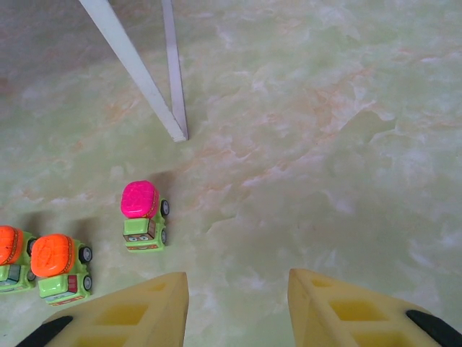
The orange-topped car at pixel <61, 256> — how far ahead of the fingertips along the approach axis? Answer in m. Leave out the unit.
0.088
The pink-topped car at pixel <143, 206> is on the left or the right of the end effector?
left
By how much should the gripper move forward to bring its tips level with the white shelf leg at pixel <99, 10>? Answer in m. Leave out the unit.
0.088
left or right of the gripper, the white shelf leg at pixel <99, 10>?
left
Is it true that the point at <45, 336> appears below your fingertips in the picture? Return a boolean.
True
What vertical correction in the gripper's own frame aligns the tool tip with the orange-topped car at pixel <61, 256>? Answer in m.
0.066 down
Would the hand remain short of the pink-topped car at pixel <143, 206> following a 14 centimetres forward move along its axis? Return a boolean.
False
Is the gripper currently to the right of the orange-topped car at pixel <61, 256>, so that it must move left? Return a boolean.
True
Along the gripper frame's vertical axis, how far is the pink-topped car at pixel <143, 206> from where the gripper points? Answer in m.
0.036 down
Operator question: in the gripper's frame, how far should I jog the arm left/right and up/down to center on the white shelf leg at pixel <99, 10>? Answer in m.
0.067 left; 0.088 up
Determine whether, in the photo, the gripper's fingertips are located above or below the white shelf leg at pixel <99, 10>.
Below
